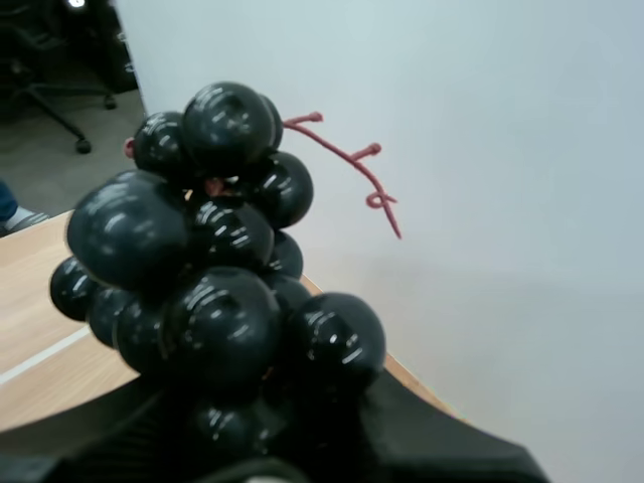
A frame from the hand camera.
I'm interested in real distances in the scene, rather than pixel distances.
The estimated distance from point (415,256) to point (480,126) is 16 centimeters.
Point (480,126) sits 29 centimeters from the camera.
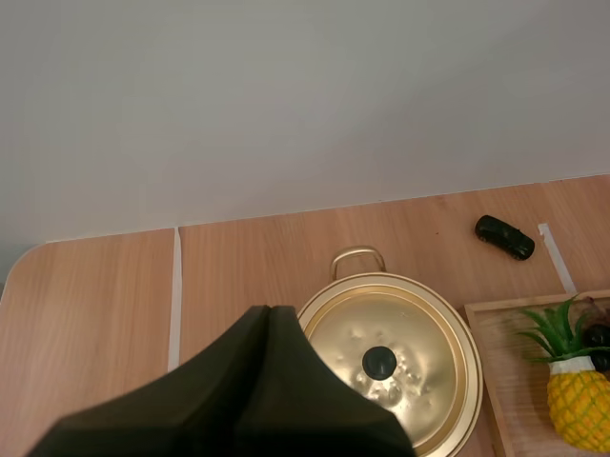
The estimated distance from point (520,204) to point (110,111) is 46 centimeters.
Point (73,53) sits 25 centimeters from the camera.
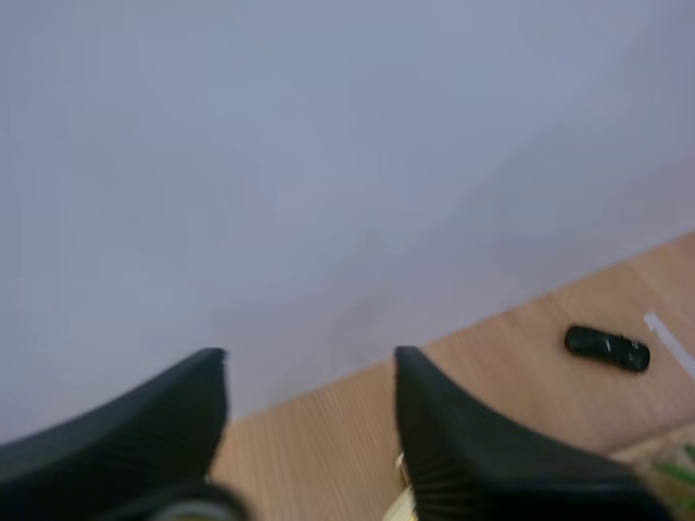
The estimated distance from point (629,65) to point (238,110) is 19 centimeters.
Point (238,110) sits 16 centimeters from the camera.
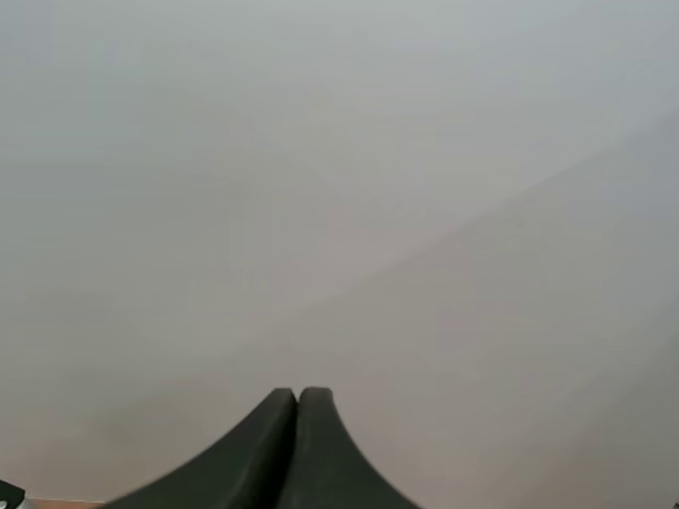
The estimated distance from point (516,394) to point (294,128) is 33 centimeters.
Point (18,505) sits 32 centimeters from the camera.
